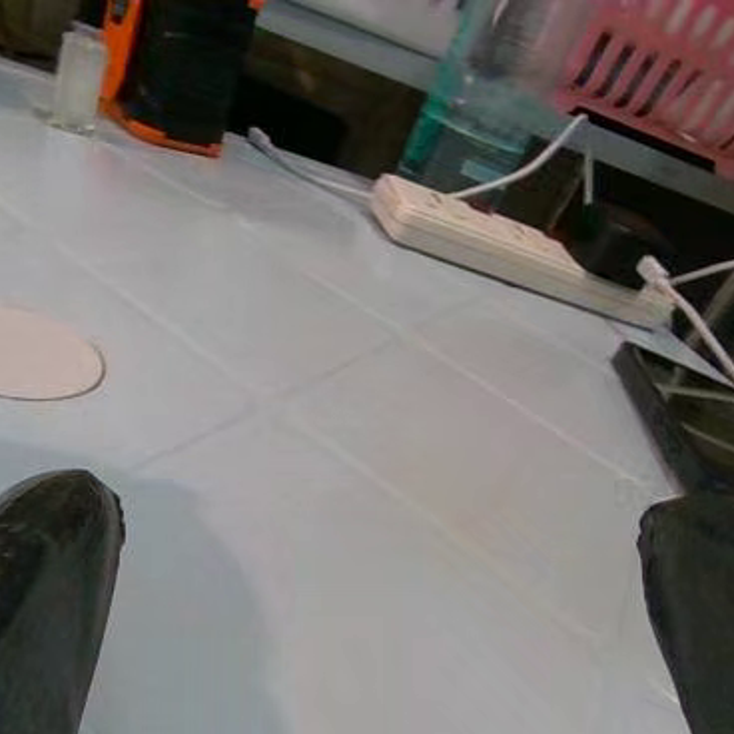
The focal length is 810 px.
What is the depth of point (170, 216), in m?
0.351
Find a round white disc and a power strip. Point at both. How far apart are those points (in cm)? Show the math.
Round white disc: pixel (0, 350), depth ~ 20.7 cm
Power strip: pixel (515, 228), depth ~ 50.3 cm
Difference in the image plane ~ 24.3 cm
Depth difference = 50.3 - 20.7 = 29.6 cm
Distance = sqrt(difference in the image plane**2 + depth difference**2) = sqrt(24.3**2 + 29.6**2) = 38.3 cm
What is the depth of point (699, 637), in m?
0.087
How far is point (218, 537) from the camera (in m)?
0.173
